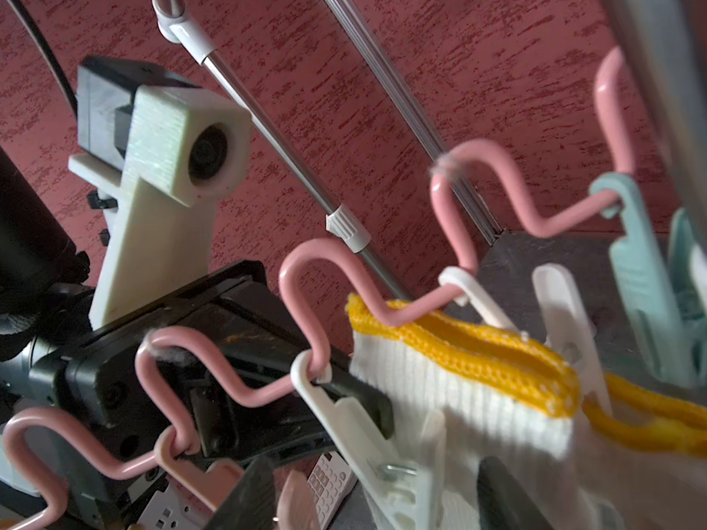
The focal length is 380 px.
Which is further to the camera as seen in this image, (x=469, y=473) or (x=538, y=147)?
(x=538, y=147)

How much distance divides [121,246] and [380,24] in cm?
79.6

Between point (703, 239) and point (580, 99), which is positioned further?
point (580, 99)

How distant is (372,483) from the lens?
0.12 m

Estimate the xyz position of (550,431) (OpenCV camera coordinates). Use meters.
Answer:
(0.051, 0.040, 0.095)

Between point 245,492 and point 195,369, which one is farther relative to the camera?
point 195,369

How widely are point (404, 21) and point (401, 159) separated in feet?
0.88

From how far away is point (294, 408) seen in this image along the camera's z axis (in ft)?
0.50

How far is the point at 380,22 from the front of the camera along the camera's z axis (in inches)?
30.46

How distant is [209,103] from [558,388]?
13.0cm

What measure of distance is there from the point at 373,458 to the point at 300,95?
787 millimetres

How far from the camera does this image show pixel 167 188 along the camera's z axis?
122 millimetres

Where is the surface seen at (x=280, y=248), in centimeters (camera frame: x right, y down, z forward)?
(-15.1, -3.2, 80.7)

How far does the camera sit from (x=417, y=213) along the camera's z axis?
3.034 feet

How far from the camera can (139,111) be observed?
11.8 centimetres

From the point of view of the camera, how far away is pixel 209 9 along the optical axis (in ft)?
2.37

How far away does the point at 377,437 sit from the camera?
0.12 metres
